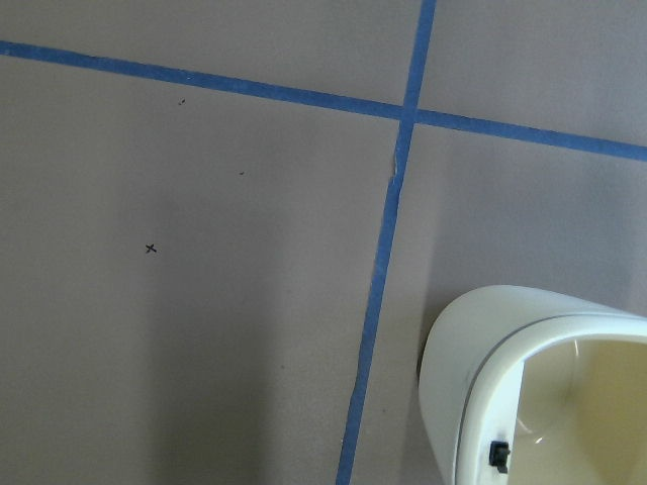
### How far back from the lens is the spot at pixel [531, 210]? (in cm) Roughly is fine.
about 33 centimetres

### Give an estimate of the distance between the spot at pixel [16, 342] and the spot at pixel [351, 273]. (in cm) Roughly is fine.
about 25 centimetres

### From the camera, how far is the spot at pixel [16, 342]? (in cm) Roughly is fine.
about 34 centimetres

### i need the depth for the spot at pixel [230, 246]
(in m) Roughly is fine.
about 0.34 metres

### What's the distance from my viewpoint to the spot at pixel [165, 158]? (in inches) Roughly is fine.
about 13 inches

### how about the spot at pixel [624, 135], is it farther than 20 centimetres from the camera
yes

